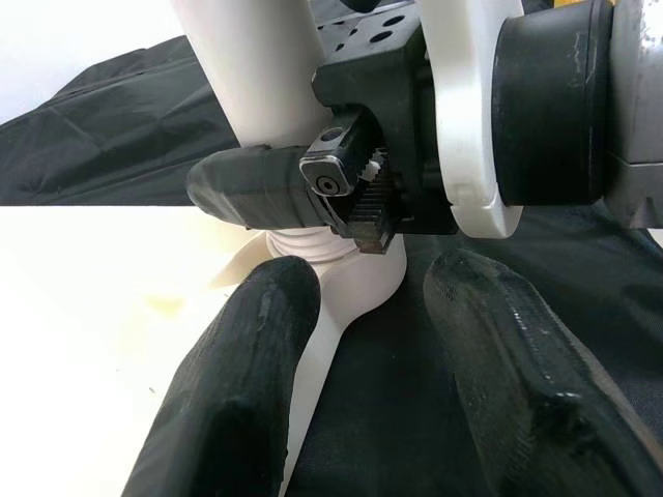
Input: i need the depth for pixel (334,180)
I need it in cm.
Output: 10.0 centimetres or so.
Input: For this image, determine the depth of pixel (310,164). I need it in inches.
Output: Around 3.9 inches.
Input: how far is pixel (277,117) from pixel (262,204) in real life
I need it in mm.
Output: It's about 28 millimetres.
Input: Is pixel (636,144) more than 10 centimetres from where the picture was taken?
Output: No.
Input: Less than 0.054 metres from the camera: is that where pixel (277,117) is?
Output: No.
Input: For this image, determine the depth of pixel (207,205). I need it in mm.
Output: About 147 millimetres.
